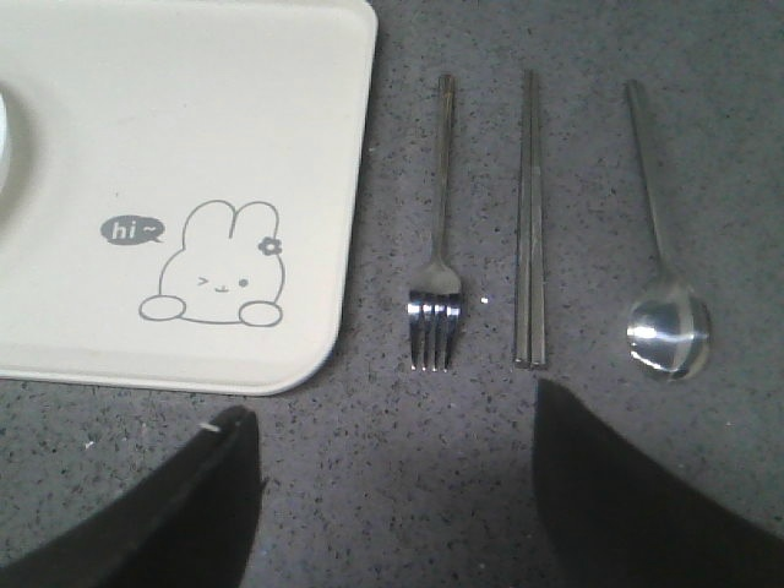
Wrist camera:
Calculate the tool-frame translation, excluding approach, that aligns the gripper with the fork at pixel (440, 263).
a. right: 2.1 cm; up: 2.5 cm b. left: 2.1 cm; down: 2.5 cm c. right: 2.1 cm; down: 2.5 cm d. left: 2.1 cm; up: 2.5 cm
c.
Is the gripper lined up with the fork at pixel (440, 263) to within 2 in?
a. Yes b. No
a.
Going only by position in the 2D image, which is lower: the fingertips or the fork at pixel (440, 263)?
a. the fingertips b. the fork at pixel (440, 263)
a.
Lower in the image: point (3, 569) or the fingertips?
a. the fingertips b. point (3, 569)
b.
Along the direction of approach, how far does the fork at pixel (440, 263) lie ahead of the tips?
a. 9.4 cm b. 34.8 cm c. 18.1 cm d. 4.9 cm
c.
